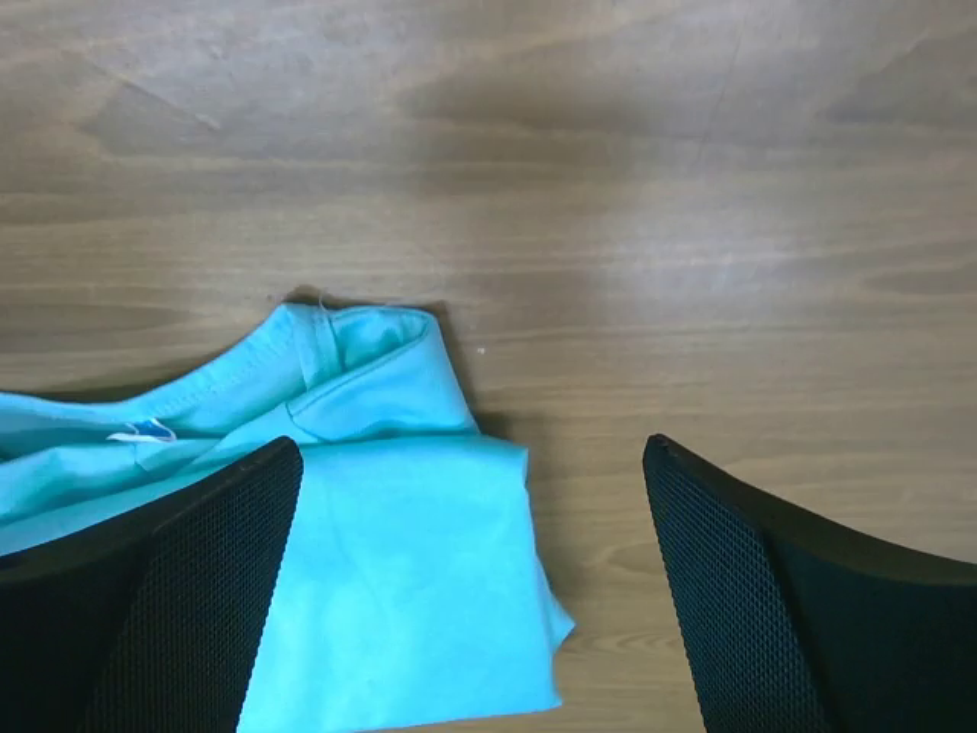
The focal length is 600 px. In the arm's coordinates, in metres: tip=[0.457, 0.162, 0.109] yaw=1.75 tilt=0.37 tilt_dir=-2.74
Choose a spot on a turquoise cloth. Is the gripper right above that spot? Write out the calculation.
Turquoise cloth: at (415, 614)
Where the gripper would land: (495, 304)
Error right in the image: about -0.034 m
Error up in the image: about -0.138 m
Image right, in the arm's axes = (cos(yaw), sin(yaw)) = (cos(1.75), sin(1.75)) = (-0.178, 0.984)
Image up, in the arm's axes = (-sin(yaw), cos(yaw)) = (-0.984, -0.178)
Move = error right * image right + error up * image up = -0.034 * (-0.178, 0.984) + (-0.138) * (-0.984, -0.178) = (0.142, -0.009) m
Goal = tip + move = (0.457, 0.162) + (0.142, -0.009) = (0.599, 0.153) m
Length of the move = sqrt(0.142^2 + (-0.009)^2) = 0.142 m
Lined up (within 0.02 m)? 0.142 >= 0.02, so no
